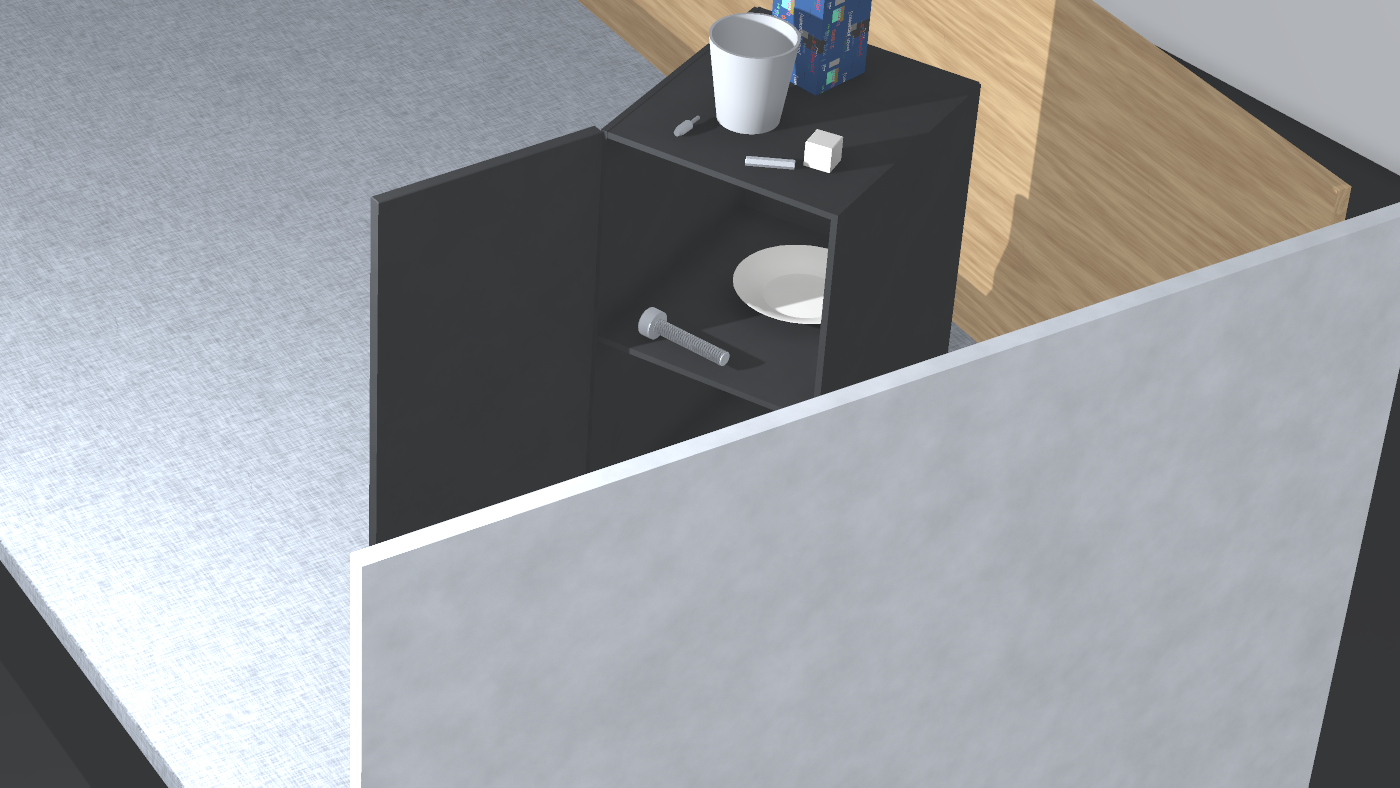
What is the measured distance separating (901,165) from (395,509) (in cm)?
62.0

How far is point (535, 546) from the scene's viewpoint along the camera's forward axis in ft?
9.382

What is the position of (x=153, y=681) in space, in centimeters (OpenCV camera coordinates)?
(-54.5, 28.7, 345.5)

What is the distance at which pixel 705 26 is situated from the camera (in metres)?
4.631

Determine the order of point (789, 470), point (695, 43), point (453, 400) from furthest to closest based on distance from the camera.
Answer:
point (695, 43) → point (453, 400) → point (789, 470)

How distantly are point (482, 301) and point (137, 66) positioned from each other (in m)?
1.154

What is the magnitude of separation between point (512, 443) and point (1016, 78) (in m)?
0.856

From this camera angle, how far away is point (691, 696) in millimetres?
3075

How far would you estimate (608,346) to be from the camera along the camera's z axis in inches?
141.15

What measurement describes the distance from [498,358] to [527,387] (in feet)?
0.203

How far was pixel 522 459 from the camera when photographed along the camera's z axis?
3.585 metres

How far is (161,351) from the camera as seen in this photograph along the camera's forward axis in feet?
12.840

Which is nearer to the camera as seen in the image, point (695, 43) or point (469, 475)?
point (469, 475)

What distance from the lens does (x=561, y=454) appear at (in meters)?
3.617

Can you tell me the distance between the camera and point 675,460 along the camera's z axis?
290.0 centimetres

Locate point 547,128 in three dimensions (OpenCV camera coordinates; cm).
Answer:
(-19.2, -33.4, 435.4)

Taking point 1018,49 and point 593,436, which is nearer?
point 593,436

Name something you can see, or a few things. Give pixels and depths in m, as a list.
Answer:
- bolt (660,326): 3.535 m
- block (823,151): 3.359 m
